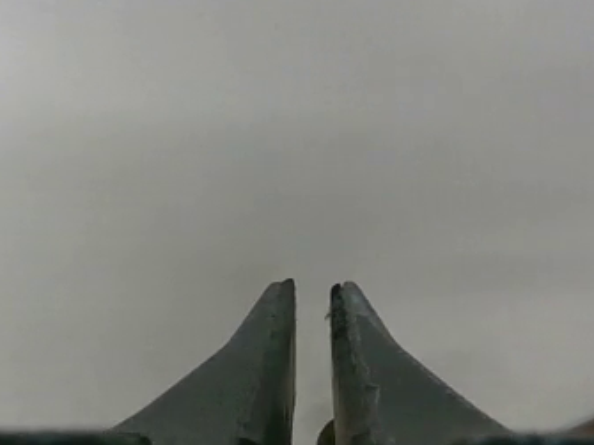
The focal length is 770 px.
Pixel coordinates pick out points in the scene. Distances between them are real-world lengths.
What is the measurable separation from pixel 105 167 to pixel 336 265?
7.3 cm

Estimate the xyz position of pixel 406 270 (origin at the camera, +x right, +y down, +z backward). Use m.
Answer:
(0.034, 0.015, -0.236)

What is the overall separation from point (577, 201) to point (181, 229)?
0.127 meters

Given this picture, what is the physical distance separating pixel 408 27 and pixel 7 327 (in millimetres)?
135

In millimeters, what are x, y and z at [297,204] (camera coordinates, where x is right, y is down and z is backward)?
(0, -5, -217)

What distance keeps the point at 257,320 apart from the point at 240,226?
0.318 ft

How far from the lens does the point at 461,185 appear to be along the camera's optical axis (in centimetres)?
23.0

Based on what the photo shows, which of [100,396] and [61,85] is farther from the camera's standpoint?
[100,396]

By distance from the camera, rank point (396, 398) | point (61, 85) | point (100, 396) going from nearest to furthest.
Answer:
point (396, 398)
point (61, 85)
point (100, 396)

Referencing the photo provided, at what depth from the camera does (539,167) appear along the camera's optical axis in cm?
23.6

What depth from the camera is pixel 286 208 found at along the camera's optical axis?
217 millimetres

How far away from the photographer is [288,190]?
8.46 inches

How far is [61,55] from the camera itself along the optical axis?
0.186m

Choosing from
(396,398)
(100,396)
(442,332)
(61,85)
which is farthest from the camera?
(442,332)

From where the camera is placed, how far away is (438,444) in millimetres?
74

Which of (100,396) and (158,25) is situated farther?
(100,396)

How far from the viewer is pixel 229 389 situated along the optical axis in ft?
0.302

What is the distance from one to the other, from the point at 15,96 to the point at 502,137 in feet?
0.447

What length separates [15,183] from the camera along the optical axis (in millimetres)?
194

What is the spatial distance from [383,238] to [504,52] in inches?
2.54

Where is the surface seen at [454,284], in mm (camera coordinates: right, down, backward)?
(51, 20, -243)

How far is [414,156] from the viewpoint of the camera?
222mm

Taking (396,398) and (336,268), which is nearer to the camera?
(396,398)
